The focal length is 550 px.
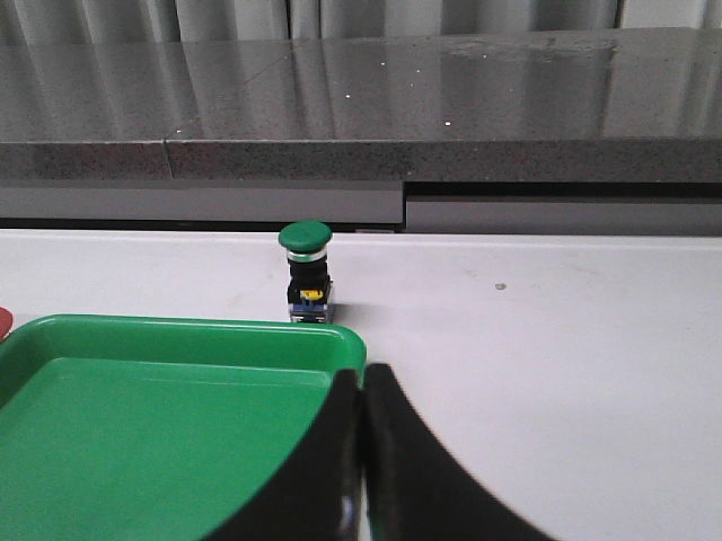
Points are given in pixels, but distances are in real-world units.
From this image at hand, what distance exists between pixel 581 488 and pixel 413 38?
2.721ft

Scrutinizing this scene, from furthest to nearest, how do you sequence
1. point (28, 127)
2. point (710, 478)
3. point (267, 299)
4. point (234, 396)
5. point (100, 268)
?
point (28, 127) > point (100, 268) > point (267, 299) > point (234, 396) > point (710, 478)

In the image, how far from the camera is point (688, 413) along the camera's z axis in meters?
0.34

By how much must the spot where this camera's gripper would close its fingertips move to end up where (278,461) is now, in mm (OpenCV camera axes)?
(-48, 84, 200)

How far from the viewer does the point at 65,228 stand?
23.76 inches

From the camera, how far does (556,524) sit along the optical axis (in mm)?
277

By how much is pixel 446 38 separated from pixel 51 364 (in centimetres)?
79.9

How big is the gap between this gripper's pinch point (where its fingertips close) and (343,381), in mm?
16

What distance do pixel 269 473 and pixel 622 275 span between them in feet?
1.09

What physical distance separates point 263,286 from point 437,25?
2.189 ft

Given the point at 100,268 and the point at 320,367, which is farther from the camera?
the point at 100,268

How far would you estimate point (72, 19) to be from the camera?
3.452ft

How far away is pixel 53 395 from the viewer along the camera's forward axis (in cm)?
37.3

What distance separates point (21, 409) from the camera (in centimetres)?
36.1

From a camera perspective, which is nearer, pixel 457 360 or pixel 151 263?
pixel 457 360

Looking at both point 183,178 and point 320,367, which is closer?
point 320,367

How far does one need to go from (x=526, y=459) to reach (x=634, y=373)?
0.11m

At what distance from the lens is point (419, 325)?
0.42 m

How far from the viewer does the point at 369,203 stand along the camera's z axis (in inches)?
21.70

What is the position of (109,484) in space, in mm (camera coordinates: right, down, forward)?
(-136, 125, 308)

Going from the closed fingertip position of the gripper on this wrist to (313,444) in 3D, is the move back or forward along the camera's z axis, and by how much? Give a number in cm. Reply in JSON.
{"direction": "back", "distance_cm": 3.4}

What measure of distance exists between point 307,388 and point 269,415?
0.106 feet

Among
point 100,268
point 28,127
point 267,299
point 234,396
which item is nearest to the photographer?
point 234,396

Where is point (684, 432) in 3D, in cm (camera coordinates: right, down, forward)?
(18.9, 10.1, 32.4)

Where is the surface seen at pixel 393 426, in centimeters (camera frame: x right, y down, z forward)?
(0.6, 2.6, 8.7)

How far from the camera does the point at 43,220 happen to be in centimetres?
60.1

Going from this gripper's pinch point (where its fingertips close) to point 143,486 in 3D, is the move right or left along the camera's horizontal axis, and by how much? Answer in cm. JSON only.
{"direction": "left", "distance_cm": 11.9}
